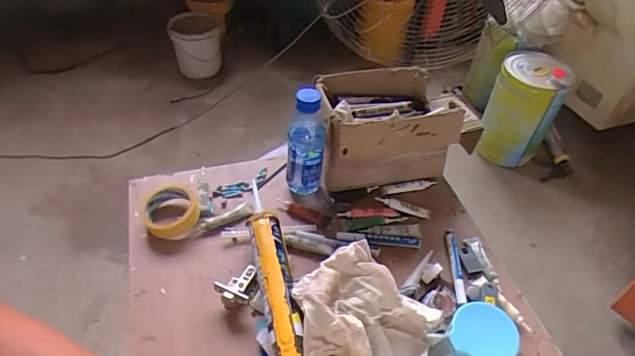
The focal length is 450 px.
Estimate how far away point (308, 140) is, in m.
0.75
